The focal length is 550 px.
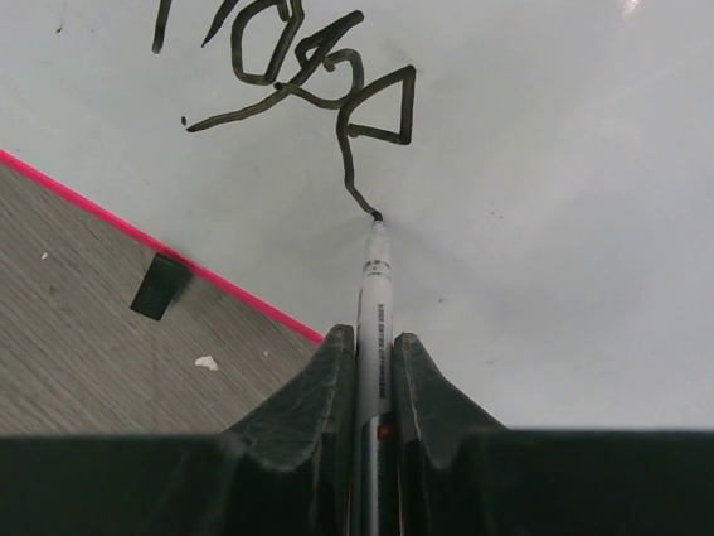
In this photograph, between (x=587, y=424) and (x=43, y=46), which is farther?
(x=587, y=424)

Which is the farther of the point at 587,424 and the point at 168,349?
the point at 168,349

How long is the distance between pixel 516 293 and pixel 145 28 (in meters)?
0.150

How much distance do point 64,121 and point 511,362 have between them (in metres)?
0.191

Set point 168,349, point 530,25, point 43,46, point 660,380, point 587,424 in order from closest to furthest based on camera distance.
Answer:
point 530,25 → point 43,46 → point 660,380 → point 587,424 → point 168,349

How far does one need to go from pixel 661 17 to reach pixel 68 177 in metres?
0.204

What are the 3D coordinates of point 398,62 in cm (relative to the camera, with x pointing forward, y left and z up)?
(15.4, -1.2, 5.8)

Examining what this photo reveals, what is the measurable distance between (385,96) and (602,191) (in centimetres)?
7.2

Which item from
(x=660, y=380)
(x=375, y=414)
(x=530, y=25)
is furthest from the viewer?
(x=660, y=380)

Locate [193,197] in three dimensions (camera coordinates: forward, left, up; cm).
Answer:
(20.6, 6.0, 2.6)

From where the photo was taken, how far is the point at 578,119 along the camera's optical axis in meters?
0.152

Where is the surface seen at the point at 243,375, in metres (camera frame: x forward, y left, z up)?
(0.264, 0.054, -0.051)

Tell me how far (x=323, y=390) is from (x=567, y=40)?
0.110 m

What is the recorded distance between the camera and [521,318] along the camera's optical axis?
205 mm

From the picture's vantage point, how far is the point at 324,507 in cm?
6.7

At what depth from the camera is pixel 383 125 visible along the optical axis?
0.168 meters

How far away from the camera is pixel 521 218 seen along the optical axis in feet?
0.582

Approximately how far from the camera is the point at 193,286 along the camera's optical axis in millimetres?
257

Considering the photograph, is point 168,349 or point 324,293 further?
point 168,349

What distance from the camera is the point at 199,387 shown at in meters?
0.259

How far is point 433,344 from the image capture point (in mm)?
225

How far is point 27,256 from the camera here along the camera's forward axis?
0.242 m

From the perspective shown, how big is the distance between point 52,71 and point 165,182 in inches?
1.92
